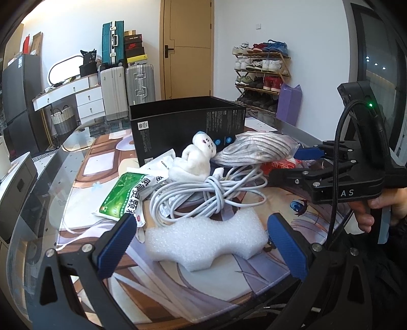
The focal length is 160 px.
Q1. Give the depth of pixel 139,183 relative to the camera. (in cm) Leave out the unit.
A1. 15.1

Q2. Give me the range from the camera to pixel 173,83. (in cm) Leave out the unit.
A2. 220.6

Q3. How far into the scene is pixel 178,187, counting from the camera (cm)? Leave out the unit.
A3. 13.7

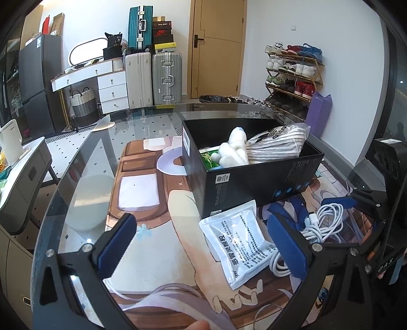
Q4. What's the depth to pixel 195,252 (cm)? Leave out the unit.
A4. 14.2

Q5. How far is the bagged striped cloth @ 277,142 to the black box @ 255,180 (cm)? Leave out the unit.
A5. 5.9

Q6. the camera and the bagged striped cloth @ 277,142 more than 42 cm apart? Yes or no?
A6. no

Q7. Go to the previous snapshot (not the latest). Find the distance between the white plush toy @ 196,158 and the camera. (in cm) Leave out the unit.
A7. 16.2

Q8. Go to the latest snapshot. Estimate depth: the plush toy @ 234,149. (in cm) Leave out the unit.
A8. 15.8

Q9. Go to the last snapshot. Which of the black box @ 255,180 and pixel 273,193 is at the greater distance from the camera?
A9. pixel 273,193

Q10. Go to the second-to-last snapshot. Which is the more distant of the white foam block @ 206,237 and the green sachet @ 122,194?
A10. green sachet

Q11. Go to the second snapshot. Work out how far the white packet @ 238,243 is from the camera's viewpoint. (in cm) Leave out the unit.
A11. 14.5

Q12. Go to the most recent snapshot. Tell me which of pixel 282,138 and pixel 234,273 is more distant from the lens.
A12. pixel 282,138

